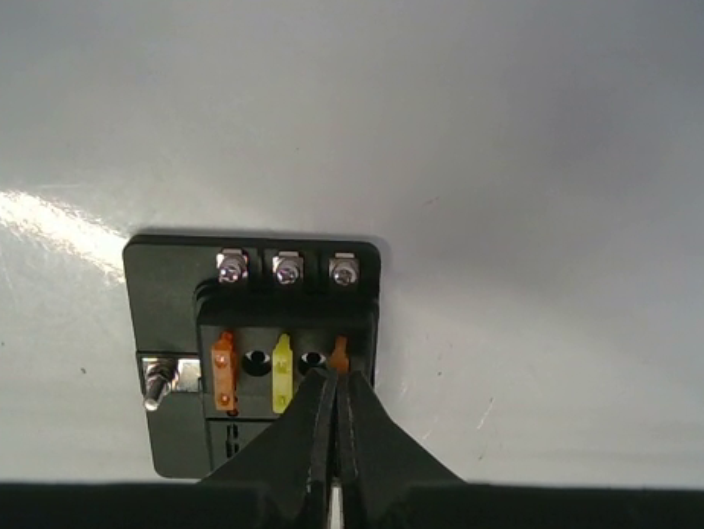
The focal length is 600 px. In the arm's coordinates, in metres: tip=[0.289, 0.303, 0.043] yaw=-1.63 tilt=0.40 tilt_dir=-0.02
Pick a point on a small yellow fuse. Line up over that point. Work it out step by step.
Small yellow fuse: at (284, 351)
Spot straight below the gripper: (326, 358)
Error right in the picture ≈ -0.010 m
Error up in the picture ≈ 0.005 m
Picture right, in the arm's axes = (cos(yaw), sin(yaw)) = (cos(-1.63), sin(-1.63)) = (-0.059, -0.998)
Picture up, in the arm's axes = (-sin(yaw), cos(yaw)) = (0.998, -0.059)
Move = error right · picture right + error up · picture up = -0.010 · (-0.059, -0.998) + 0.005 · (0.998, -0.059) = (0.006, 0.010) m
New position = tip + move = (0.289, 0.303) + (0.006, 0.010) = (0.295, 0.313) m
Distance to move = √(0.006² + 0.010²) = 0.012 m
Already lined up (within 0.02 m)? 0.012 < 0.02, so yes
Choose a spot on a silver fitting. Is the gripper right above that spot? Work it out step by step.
Silver fitting: at (232, 261)
Spot straight below the gripper: (326, 358)
Error right in the picture ≈ -0.025 m
Error up in the picture ≈ 0.023 m
Picture right, in the arm's axes = (cos(yaw), sin(yaw)) = (cos(-1.63), sin(-1.63)) = (-0.059, -0.998)
Picture up, in the arm's axes = (-sin(yaw), cos(yaw)) = (0.998, -0.059)
Move = error right · picture right + error up · picture up = -0.025 · (-0.059, -0.998) + 0.023 · (0.998, -0.059) = (0.024, 0.024) m
New position = tip + move = (0.289, 0.303) + (0.024, 0.024) = (0.313, 0.327) m
Distance to move = √(0.024² + 0.024²) = 0.034 m
Lined up (within 0.02 m)? 0.034 ≥ 0.02, so no
